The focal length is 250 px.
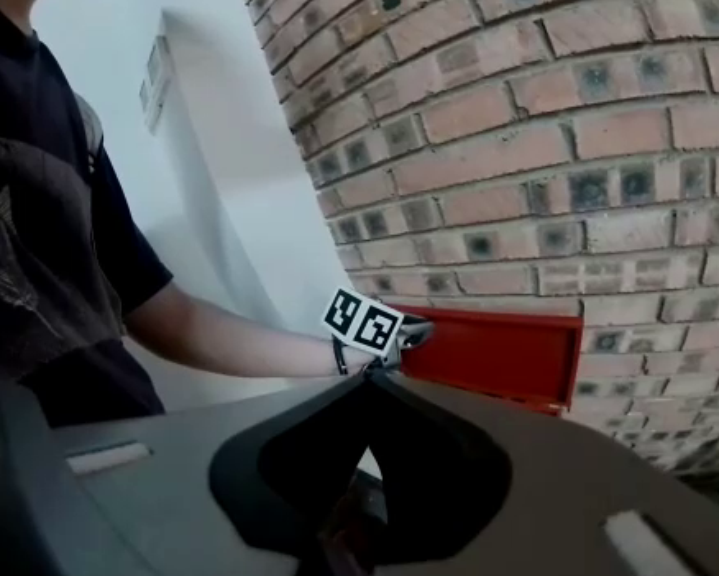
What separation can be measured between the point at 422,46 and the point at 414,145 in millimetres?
133

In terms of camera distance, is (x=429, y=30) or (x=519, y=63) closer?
(x=519, y=63)

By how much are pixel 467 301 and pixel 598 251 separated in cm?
21.6

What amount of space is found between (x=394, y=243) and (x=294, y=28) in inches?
16.63

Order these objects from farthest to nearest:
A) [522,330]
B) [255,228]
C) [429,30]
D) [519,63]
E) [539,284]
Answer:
1. [255,228]
2. [522,330]
3. [539,284]
4. [429,30]
5. [519,63]

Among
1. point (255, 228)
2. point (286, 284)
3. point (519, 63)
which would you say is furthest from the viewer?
point (286, 284)

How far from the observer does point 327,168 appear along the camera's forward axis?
1.362 ft

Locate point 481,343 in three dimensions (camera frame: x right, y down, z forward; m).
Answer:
(0.221, 0.106, 0.424)

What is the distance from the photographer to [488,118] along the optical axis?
9.21 inches

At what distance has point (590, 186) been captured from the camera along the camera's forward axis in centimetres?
20.7

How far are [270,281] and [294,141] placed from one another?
275mm

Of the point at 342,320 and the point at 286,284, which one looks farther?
the point at 286,284

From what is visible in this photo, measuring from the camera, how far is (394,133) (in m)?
0.31

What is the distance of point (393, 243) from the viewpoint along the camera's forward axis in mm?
427

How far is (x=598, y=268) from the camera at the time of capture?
0.25 m

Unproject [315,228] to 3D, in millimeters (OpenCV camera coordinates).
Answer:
(-89, -118, 487)

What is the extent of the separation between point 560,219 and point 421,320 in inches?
10.46

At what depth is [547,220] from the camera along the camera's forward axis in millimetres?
261

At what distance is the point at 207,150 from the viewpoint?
0.34 meters

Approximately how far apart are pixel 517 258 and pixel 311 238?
1.218 feet

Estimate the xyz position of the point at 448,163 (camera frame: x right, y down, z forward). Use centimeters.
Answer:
(12.1, -16.6, 29.4)

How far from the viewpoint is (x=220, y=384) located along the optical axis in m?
0.53

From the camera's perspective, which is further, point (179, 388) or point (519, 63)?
point (179, 388)
